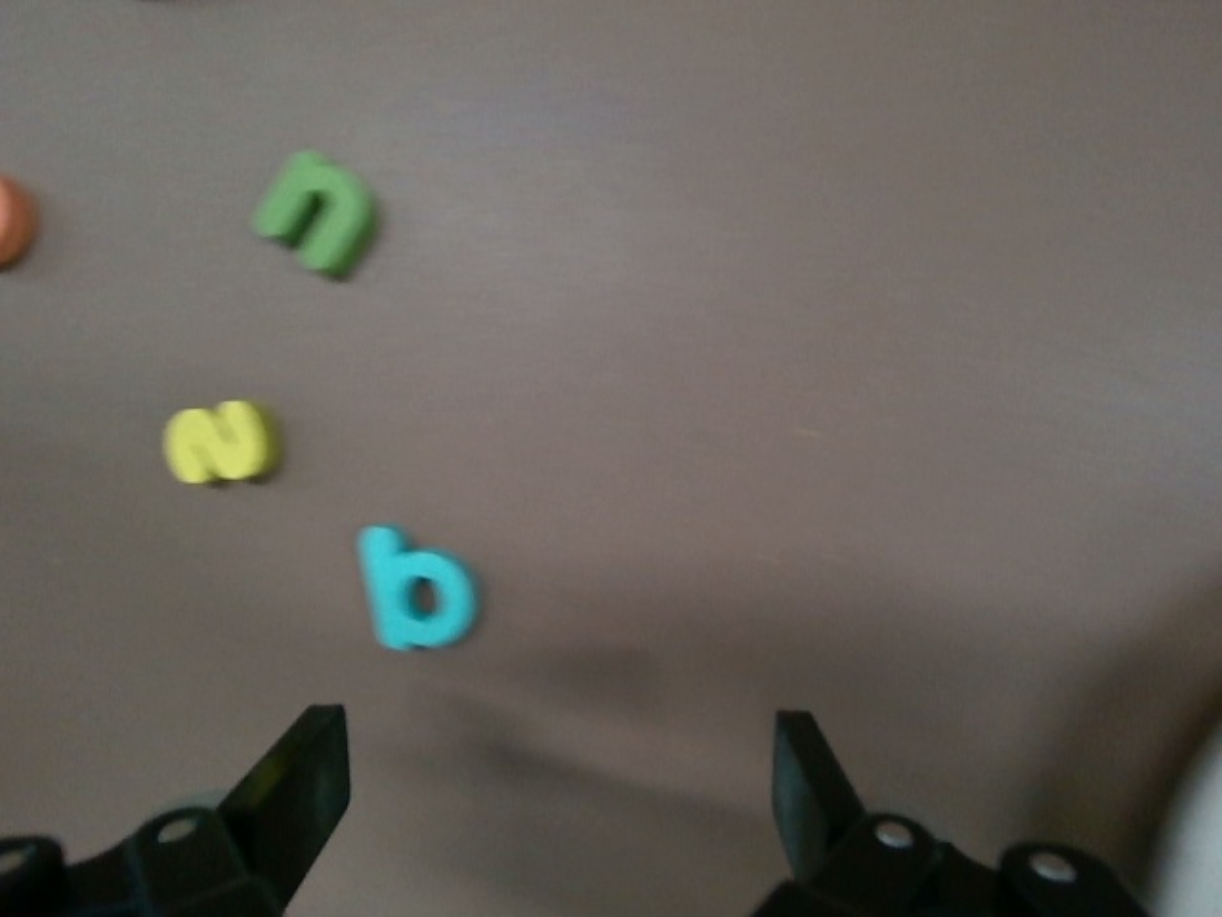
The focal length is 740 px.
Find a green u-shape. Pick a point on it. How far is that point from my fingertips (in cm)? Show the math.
Where the fingertips would meet: at (567, 730), depth ≈ 16.4 cm
Green u-shape: at (316, 209), depth ≈ 18.9 cm
Ahead = object depth - fingertip depth = 18.9 - 16.4 = 2.5 cm
Right of the fingertips ≈ -6.6 cm
Down from the fingertips ≈ -12.5 cm
Distance = √(ahead² + right² + down²) = √(2.5² + (-6.6)² + (-12.5)²) = 14.4 cm
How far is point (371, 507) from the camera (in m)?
0.195
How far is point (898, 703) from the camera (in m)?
0.188
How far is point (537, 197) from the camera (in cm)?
18.9
